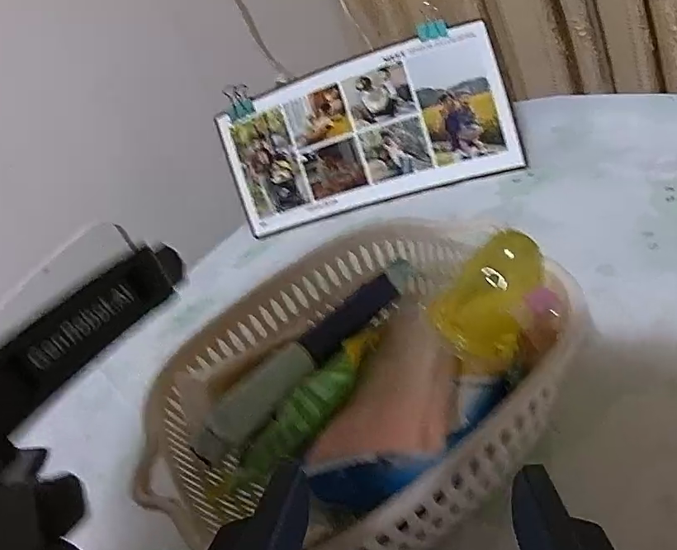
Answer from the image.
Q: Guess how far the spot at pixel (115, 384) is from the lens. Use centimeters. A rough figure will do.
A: about 42 centimeters
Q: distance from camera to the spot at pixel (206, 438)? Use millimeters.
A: about 183 millimeters
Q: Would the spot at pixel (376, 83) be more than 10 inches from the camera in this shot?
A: yes
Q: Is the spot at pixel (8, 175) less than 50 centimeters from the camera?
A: no
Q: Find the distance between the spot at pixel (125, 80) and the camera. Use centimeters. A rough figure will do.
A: about 88 centimeters
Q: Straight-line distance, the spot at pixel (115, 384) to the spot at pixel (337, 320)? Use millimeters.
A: about 297 millimeters
